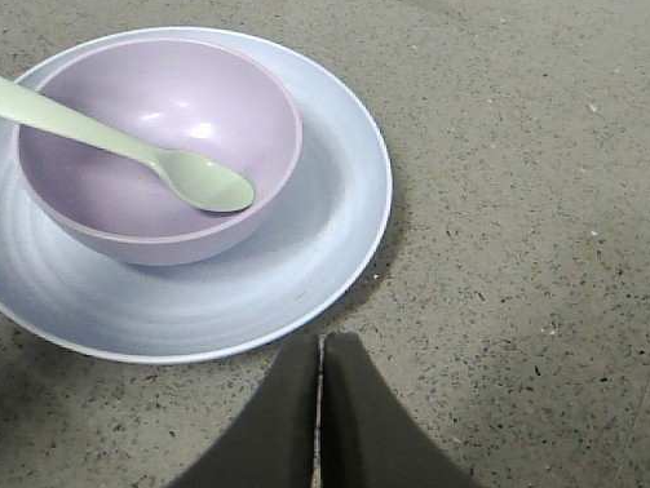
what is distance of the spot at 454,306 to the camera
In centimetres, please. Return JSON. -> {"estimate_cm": 34.2}
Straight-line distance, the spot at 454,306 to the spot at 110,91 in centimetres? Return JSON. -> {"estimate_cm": 22.7}
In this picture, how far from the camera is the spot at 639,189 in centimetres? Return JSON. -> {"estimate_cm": 40.9}
